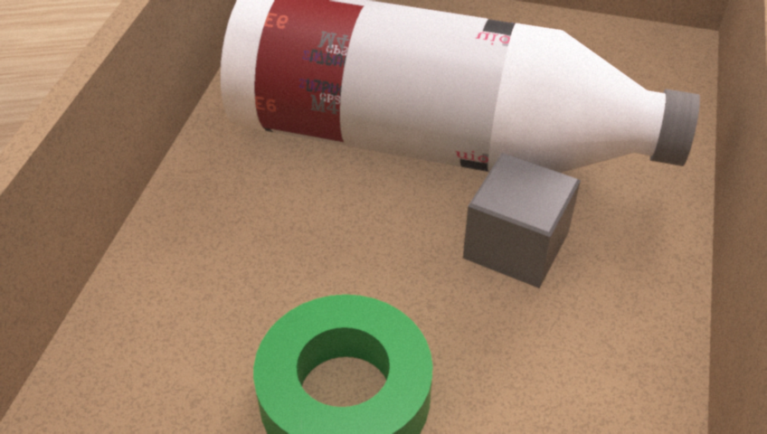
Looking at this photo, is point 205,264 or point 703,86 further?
point 703,86

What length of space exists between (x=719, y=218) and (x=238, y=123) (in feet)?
0.680

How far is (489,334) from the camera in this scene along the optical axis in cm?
34.0

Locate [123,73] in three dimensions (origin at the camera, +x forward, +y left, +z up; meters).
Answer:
(0.353, 0.102, 0.056)

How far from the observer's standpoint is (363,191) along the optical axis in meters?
0.390

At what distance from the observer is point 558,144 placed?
1.170 ft

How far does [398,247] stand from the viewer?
1.210 feet

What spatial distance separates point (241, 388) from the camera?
1.063 ft

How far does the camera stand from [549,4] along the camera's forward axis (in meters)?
0.482

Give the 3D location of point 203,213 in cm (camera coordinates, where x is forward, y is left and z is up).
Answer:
(38.1, 7.6, 0.1)

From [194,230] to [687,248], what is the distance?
0.667ft

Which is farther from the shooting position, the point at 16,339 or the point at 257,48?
the point at 257,48

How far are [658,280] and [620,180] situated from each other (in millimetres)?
56

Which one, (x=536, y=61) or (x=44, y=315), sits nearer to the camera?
(x=44, y=315)

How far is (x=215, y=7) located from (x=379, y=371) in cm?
20.1

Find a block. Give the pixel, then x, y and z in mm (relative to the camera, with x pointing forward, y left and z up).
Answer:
(519,219), at (335, -51, -1)

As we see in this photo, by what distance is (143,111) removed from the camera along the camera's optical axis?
376mm

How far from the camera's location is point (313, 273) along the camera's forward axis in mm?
360
